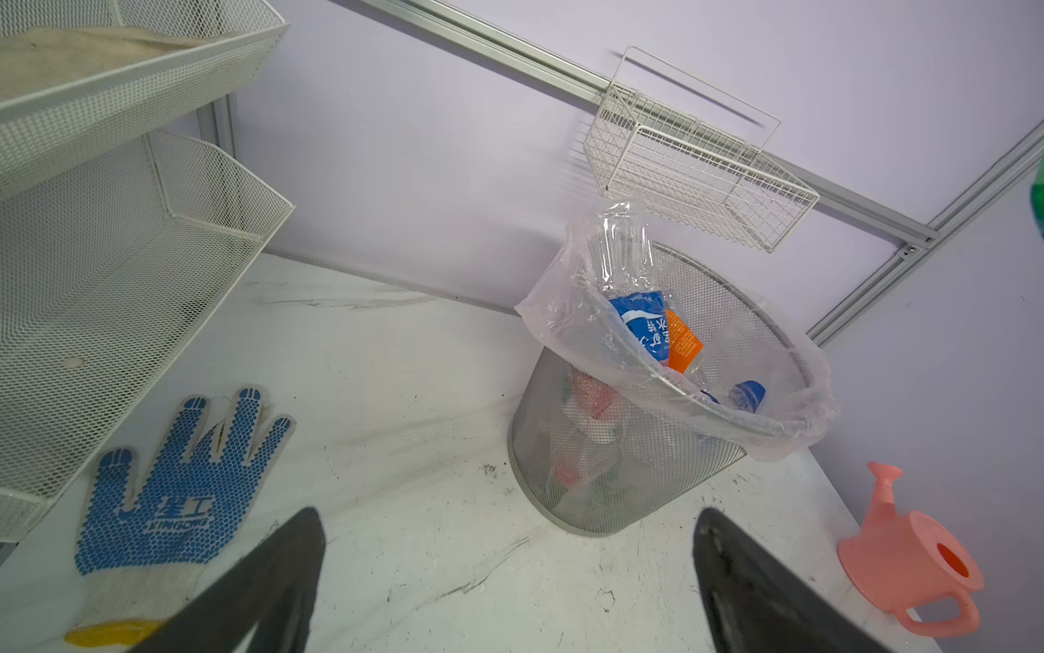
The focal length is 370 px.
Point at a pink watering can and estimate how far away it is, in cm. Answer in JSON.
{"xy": [908, 563], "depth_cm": 51.5}
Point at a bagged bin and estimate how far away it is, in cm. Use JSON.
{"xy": [621, 429], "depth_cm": 33.8}
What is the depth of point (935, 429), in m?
0.645
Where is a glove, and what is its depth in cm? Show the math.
Location: (147, 545)
Edge pixels: (95, 477), (221, 548)
Size in the image = sqrt((221 - 95)^2 + (548 - 477)^2) = 145 px
Physical size ≈ 13.7 cm
Depth = focal length * physical size / size in the image = 370 * 13.7 / 145 = 35.0 cm
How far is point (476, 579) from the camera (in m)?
0.396
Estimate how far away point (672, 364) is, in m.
0.405
